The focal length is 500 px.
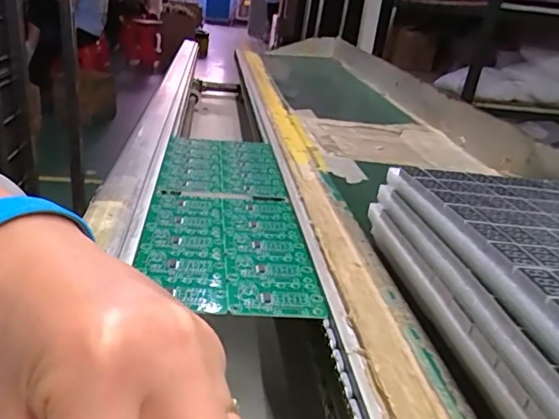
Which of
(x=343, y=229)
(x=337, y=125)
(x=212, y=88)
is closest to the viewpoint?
(x=343, y=229)

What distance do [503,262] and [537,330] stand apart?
0.040 meters

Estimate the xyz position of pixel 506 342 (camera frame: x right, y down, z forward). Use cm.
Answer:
(9.6, 5.7, 22.4)

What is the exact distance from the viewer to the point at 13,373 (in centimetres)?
13.6

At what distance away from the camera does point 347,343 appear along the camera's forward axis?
0.927 feet

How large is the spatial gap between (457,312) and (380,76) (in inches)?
37.32

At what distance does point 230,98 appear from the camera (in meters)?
1.519

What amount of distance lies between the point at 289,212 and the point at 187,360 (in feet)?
1.033

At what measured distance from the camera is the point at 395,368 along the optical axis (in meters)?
0.259

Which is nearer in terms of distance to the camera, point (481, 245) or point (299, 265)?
point (481, 245)

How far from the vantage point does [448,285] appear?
0.275 meters

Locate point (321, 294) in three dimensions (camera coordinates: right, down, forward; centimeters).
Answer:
(2.6, 5.6, 33.0)

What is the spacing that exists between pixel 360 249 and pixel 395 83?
75.8 cm

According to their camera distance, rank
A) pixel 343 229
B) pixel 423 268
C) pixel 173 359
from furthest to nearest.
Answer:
pixel 343 229, pixel 423 268, pixel 173 359

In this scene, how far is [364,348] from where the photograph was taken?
27.3 cm

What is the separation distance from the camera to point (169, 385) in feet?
0.445

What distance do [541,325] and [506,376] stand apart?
28 mm

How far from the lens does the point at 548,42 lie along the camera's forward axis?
8.169 feet

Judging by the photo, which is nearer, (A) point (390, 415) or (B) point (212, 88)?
(A) point (390, 415)

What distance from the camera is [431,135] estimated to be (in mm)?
805

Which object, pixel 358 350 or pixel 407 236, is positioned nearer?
pixel 358 350

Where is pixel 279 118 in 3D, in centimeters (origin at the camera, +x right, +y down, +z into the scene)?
(-0.2, -13.9, 78.2)

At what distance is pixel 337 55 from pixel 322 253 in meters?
1.205
